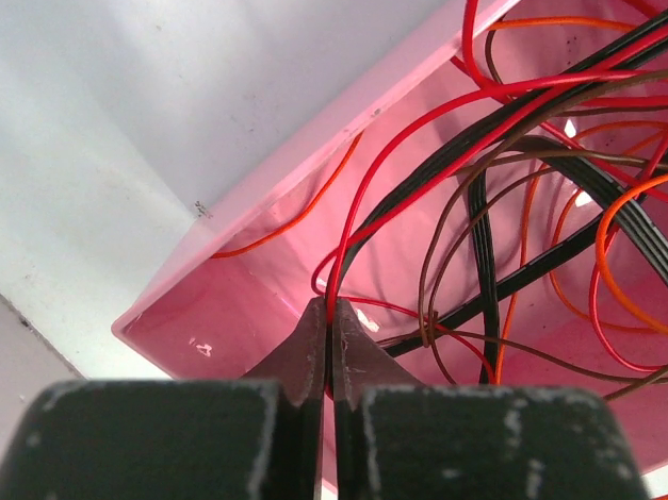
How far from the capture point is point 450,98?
145 mm

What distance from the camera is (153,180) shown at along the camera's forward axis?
16.3cm

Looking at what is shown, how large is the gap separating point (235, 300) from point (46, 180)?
89mm

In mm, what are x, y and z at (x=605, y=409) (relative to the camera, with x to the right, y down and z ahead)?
(22, 13, 33)

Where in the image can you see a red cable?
(358, 197)

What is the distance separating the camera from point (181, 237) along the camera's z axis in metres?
0.174

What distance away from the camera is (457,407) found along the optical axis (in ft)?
0.106

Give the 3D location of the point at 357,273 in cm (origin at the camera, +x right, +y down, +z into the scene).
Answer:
(1.0, 1.0, 17.5)

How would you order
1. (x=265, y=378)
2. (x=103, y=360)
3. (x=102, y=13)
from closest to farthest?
(x=265, y=378) < (x=102, y=13) < (x=103, y=360)

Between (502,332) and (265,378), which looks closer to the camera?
(265,378)

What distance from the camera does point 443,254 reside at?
0.172 meters

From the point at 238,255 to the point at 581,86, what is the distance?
0.431 feet

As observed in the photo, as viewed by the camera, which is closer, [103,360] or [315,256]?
[315,256]

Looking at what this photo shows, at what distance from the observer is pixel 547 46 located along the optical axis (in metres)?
0.139

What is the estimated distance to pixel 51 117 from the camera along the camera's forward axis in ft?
0.501

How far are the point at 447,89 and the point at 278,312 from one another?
109mm

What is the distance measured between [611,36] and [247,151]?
0.431ft

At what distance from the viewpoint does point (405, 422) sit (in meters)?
0.032
